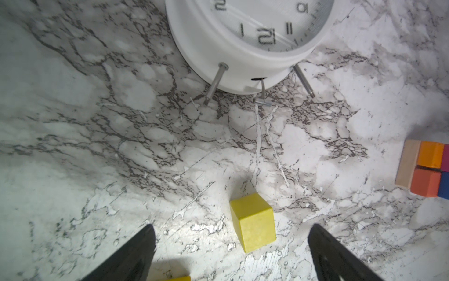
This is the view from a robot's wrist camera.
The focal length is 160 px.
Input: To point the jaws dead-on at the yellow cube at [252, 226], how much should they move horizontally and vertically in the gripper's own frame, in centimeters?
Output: Shift 1.8 cm right and 2.3 cm down.
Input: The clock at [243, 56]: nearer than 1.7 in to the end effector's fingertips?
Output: nope
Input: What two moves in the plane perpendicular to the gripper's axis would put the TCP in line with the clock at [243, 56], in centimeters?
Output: Shift 0.8 cm right and 8.9 cm up.
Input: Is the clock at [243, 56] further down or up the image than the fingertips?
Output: The clock at [243, 56] is further up in the image.
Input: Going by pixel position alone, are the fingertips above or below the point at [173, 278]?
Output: In the camera image, the fingertips are above the point at [173, 278].
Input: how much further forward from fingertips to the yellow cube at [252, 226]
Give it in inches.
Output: Roughly 0.9 in.
